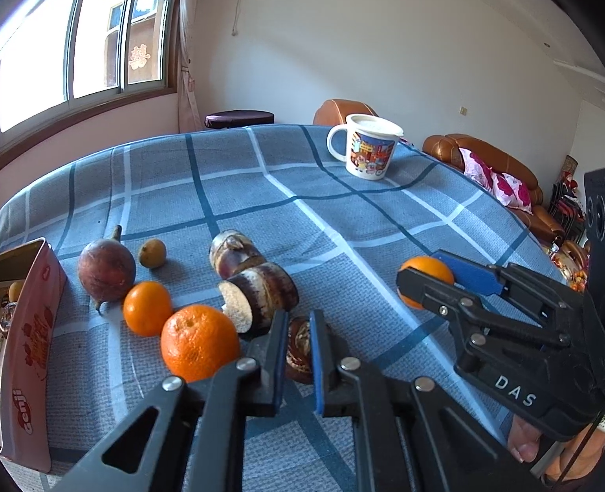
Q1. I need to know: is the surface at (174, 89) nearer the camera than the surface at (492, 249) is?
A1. no

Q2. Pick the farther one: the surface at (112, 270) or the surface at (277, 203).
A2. surface at (277, 203)

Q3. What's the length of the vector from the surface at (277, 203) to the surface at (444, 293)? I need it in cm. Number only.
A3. 22

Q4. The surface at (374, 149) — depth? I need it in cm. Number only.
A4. 35

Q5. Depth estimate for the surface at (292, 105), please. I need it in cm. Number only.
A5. 209

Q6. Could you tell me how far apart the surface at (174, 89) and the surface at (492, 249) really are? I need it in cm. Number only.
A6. 242

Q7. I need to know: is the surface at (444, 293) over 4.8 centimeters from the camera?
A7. yes

